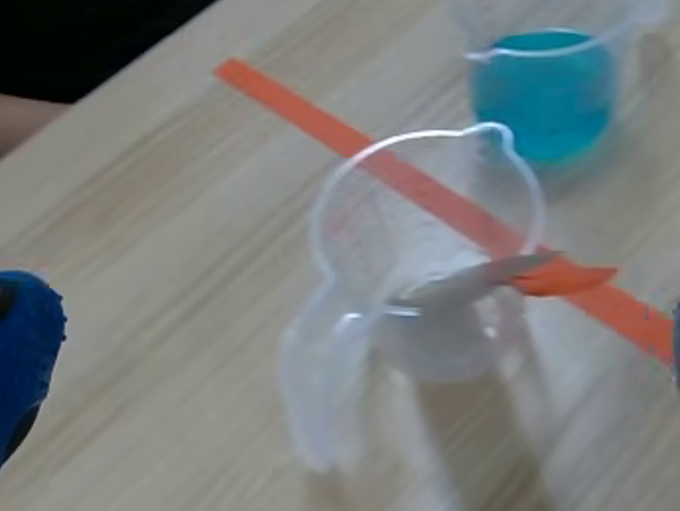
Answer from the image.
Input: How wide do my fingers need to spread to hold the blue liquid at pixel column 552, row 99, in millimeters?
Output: 72 millimeters
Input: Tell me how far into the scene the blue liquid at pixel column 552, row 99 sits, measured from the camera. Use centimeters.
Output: 38.5 centimeters
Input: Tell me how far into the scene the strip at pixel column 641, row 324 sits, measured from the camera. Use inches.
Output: 14.2 inches
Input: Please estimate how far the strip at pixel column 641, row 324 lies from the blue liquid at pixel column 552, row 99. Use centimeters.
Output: 11.8 centimeters
